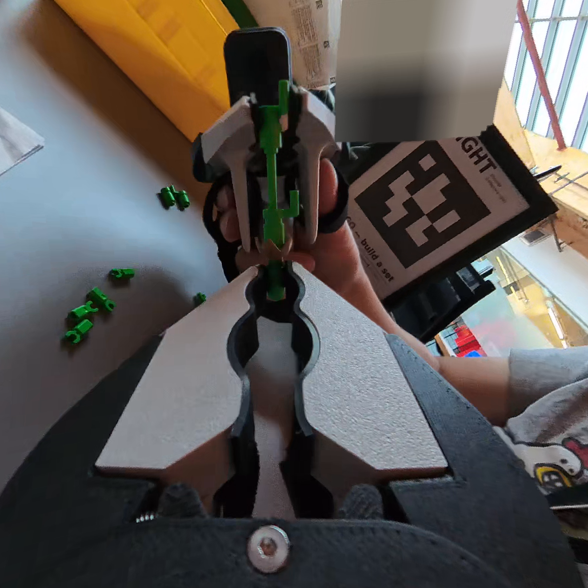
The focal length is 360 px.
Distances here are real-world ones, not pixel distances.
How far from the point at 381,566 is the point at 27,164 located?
23.5 centimetres

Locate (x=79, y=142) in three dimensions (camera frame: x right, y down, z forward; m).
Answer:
(-0.144, -0.101, 0.235)

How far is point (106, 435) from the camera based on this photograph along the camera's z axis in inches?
2.68

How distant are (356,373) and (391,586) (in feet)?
0.139

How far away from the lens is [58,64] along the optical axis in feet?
0.869

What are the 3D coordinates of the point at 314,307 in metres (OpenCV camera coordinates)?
(0.006, 0.004, 0.106)

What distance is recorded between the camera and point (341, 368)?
0.085m

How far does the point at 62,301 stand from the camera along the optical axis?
16.2cm

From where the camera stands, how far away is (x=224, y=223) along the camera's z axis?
198 mm

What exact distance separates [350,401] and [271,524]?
31mm

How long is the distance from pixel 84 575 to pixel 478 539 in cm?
5.7

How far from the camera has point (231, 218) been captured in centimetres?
19.6

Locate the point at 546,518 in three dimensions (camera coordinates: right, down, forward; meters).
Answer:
(0.040, 0.036, 0.058)

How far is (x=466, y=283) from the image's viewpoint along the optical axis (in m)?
1.362

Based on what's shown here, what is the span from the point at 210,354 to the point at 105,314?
0.388 feet

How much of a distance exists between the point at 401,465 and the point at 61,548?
0.184ft

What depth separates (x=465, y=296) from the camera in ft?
4.420

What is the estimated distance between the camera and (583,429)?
306mm
